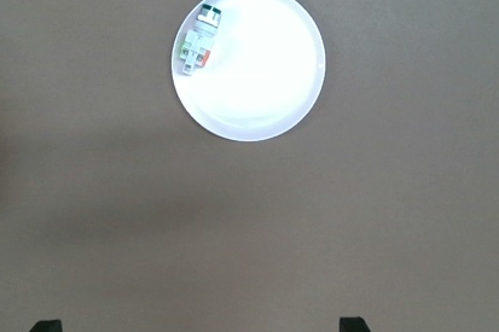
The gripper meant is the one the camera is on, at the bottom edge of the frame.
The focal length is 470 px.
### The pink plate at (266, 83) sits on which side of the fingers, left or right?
The answer is right.

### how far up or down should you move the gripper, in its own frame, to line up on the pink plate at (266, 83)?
Go 10.2 cm up.

